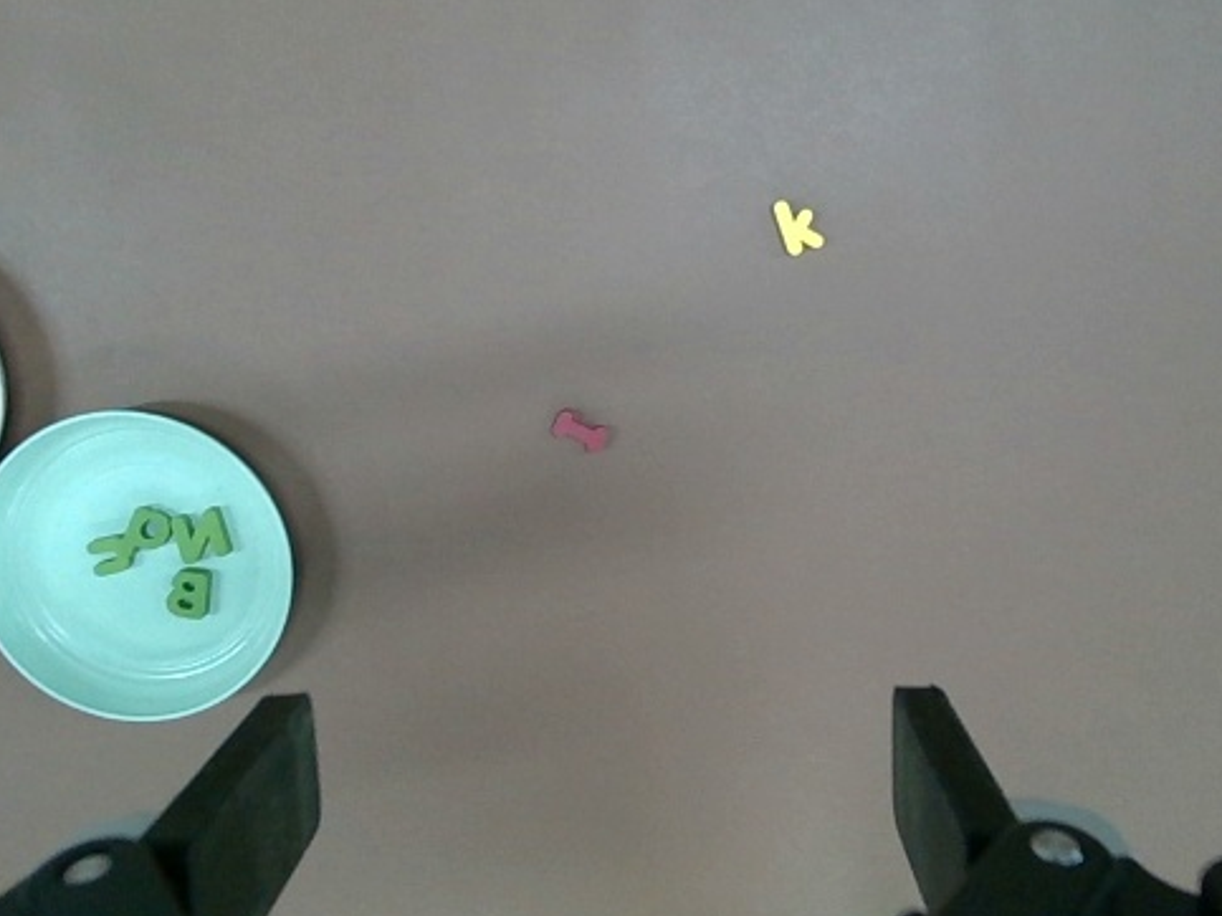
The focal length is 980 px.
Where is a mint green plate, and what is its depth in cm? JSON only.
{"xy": [99, 641], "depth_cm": 62.0}
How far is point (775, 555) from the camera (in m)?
0.62
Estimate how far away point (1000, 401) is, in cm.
60.8
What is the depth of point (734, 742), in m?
0.64
